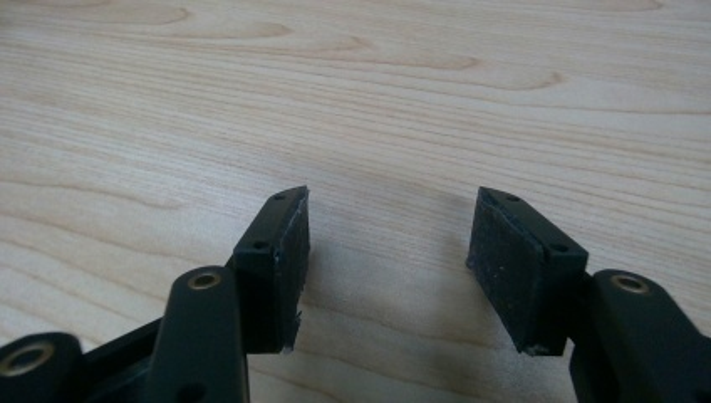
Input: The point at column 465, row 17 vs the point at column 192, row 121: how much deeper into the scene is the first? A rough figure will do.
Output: 3 cm.
